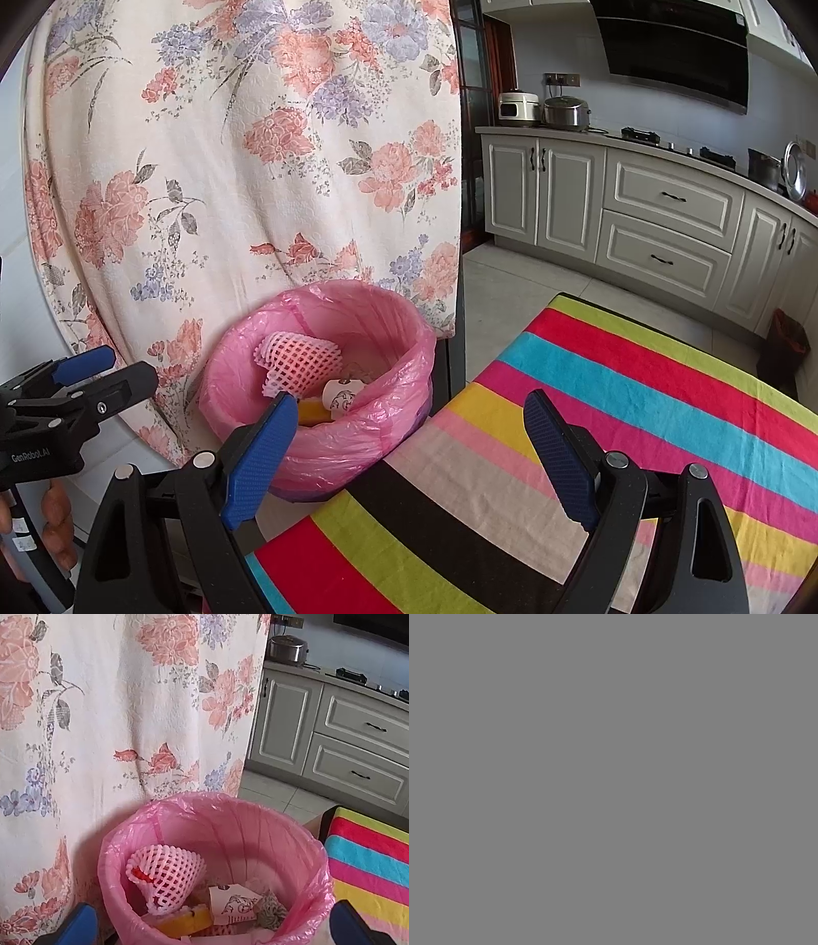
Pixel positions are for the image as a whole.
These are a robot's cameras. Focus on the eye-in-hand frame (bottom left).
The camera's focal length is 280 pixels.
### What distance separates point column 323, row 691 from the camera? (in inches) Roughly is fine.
61 in

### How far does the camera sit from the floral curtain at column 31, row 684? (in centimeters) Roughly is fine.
16 cm

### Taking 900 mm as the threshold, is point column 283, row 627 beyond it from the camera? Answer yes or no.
yes

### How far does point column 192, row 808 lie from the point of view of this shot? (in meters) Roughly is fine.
0.38 m

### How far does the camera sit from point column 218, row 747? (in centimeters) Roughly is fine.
53 cm

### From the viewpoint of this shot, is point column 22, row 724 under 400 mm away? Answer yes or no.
yes

